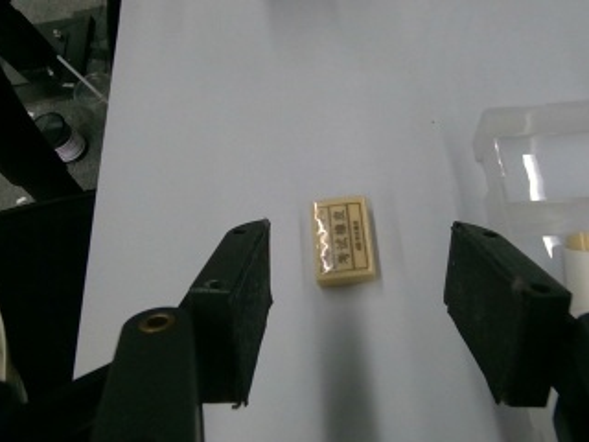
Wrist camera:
**Question:** distance from camera to pixel (x=378, y=236)?
A) 16 centimetres B) 9 centimetres C) 31 centimetres D) 5 centimetres
**Answer:** A

**Question:** How far do you reckon pixel (x=267, y=172) is from pixel (x=350, y=76)?
A) 4 centimetres B) 7 centimetres C) 2 centimetres D) 12 centimetres
**Answer:** B

**Question:** Can you measure the small cream eraser at pixel (x=346, y=240) to pixel (x=378, y=236)?
A) 3 centimetres B) 7 centimetres C) 2 centimetres
**Answer:** C

**Question:** I need to know which of the white stick at pixel (x=586, y=271) and pixel (x=232, y=50) is farther from the camera.
A) the white stick at pixel (x=586, y=271) B) pixel (x=232, y=50)
**Answer:** B

**Question:** The small cream eraser at pixel (x=346, y=240) further away than pixel (x=267, y=172)?
A) No B) Yes
**Answer:** A

**Question:** For this image, determine the depth of pixel (x=34, y=58).
A) 308 centimetres B) 190 centimetres C) 117 centimetres D) 500 centimetres
**Answer:** C

**Question:** Judging from the image, how far is pixel (x=34, y=58) from the white stick at pixel (x=586, y=271)?
A) 96 centimetres B) 142 centimetres
**Answer:** B

